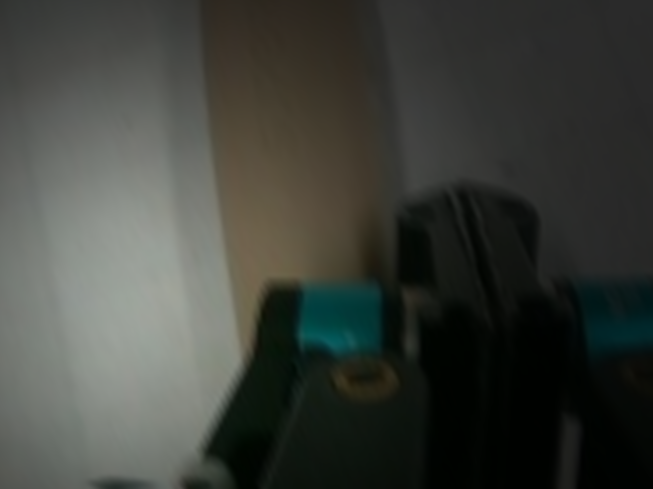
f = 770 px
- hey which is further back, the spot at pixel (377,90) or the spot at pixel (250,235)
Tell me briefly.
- The farther one is the spot at pixel (377,90).
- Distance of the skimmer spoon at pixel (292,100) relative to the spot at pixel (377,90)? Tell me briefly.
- About 2.1 cm.
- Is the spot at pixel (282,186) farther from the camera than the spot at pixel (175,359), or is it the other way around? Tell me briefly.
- That's the spot at pixel (175,359).
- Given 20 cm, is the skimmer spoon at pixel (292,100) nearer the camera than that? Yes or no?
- yes
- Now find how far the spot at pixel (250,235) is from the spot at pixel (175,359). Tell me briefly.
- Approximately 3.0 cm.
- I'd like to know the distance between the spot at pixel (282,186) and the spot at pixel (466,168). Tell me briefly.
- That's roughly 3.2 cm.
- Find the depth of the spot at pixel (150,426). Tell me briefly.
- 11.5 cm, roughly.
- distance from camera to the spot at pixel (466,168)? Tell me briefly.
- Roughly 11.4 cm from the viewpoint.
